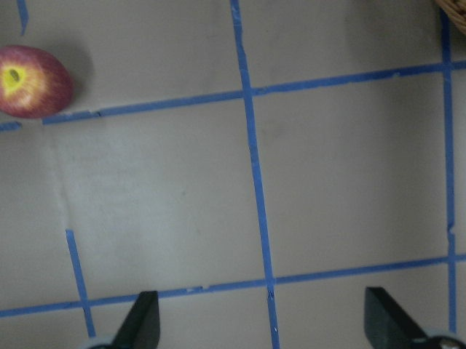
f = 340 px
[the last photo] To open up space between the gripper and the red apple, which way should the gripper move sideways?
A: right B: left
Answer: A
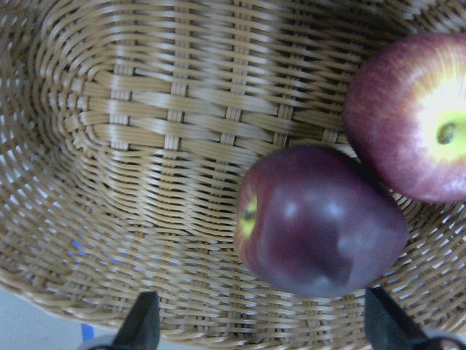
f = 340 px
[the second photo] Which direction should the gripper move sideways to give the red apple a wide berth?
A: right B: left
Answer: B
